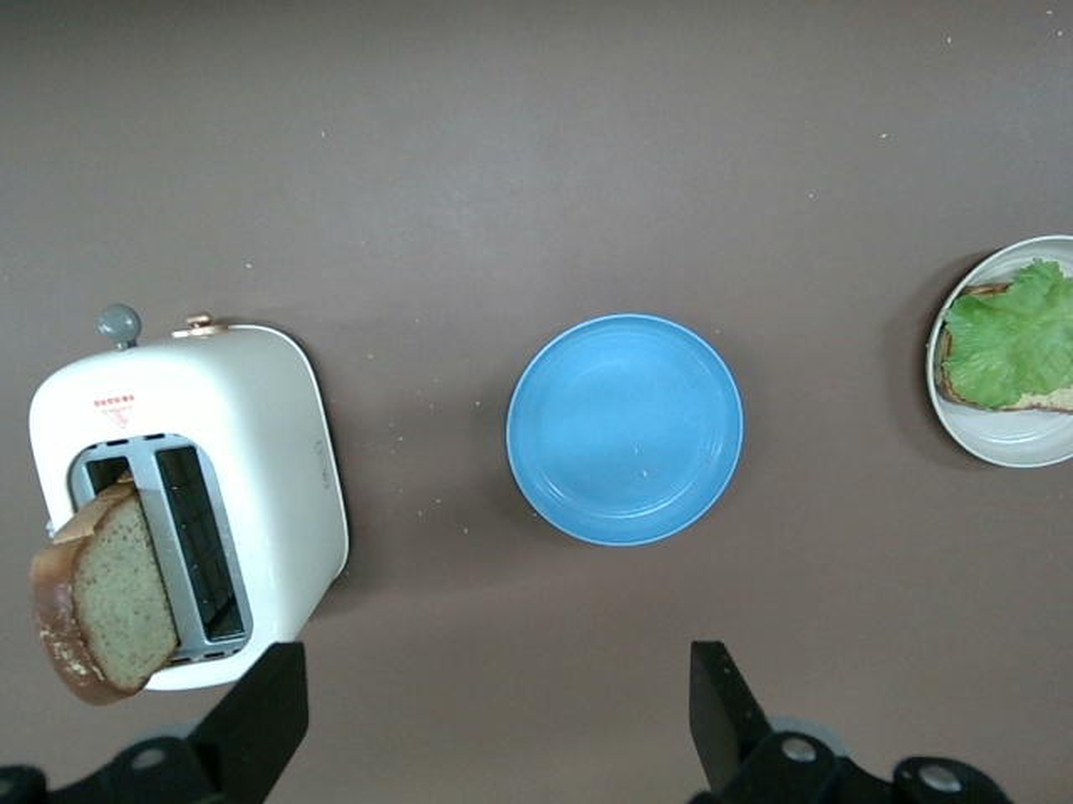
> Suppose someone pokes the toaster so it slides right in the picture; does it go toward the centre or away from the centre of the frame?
toward the centre
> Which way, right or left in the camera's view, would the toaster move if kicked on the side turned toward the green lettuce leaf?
left
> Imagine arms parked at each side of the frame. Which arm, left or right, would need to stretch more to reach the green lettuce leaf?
left
